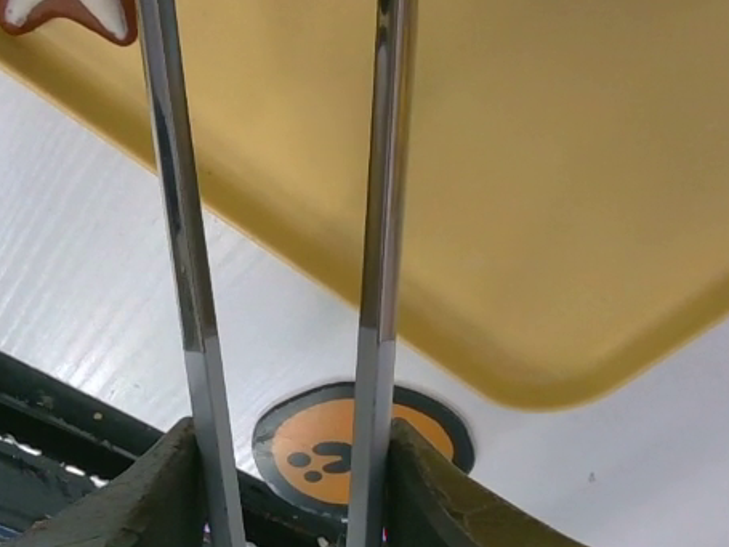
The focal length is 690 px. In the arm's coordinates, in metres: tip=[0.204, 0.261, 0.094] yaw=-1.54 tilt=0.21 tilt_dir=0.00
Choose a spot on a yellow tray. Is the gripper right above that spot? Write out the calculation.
Yellow tray: at (680, 116)
Where the gripper would land: (294, 240)
Error right in the image ≈ 0.108 m
Error up in the image ≈ 0.038 m
Image right, in the arm's axes = (cos(yaw), sin(yaw)) = (cos(-1.54), sin(-1.54)) = (0.031, -1.000)
Image up, in the arm's axes = (-sin(yaw), cos(yaw)) = (1.000, 0.031)
Move = error right × image right + error up × image up = 0.108 × (0.031, -1.000) + 0.038 × (1.000, 0.031) = (0.041, -0.107) m
Goal = tip + move = (0.204, 0.261) + (0.041, -0.107) = (0.245, 0.154) m
Length of the move = √(0.041² + (-0.107)²) = 0.115 m
Lined up (within 0.02 m)? 0.115 ≥ 0.02, so no
